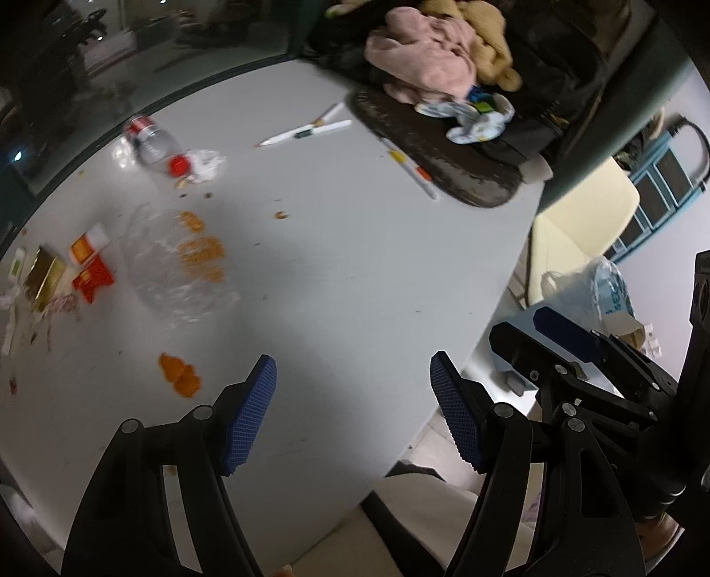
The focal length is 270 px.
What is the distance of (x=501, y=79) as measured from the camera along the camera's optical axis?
41.0 cm

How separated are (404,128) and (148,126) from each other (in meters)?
0.48

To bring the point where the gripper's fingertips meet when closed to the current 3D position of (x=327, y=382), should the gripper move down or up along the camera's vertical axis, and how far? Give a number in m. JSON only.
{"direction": "down", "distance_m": 0.073}

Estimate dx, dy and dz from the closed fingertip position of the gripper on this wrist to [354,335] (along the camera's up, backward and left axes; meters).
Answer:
(-0.023, -0.198, -0.002)

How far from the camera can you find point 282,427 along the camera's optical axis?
0.27 m

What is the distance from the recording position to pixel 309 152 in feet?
1.41

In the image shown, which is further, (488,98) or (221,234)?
(488,98)

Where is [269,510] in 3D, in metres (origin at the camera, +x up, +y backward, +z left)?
(-0.254, -0.224, 0.096)

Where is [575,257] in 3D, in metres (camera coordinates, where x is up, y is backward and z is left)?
(0.115, -0.762, -0.829)

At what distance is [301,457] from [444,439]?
82.1cm

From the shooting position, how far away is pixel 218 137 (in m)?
0.40

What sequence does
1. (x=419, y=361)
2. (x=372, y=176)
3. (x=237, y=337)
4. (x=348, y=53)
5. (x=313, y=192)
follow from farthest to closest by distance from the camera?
1. (x=348, y=53)
2. (x=372, y=176)
3. (x=313, y=192)
4. (x=419, y=361)
5. (x=237, y=337)

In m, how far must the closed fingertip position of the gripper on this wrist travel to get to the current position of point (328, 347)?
0.19

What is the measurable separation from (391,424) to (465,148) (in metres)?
0.52

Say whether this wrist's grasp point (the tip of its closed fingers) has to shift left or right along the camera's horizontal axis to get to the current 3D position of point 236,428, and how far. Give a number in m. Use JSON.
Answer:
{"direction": "left", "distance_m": 0.036}

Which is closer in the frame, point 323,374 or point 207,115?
point 323,374

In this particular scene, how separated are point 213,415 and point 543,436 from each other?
107 millimetres

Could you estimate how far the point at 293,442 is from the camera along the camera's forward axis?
0.869ft

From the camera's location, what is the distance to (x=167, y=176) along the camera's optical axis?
35.1 cm

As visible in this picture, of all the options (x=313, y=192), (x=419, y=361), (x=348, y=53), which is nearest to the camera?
(x=419, y=361)

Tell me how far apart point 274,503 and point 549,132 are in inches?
31.71

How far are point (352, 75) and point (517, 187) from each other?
1.622 ft

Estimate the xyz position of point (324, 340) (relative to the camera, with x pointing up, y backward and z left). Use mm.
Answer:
(-61, -318, 34)

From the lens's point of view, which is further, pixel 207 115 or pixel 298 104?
pixel 298 104

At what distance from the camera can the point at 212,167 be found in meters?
0.35

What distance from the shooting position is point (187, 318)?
28.7 centimetres

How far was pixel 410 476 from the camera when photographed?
1.146ft
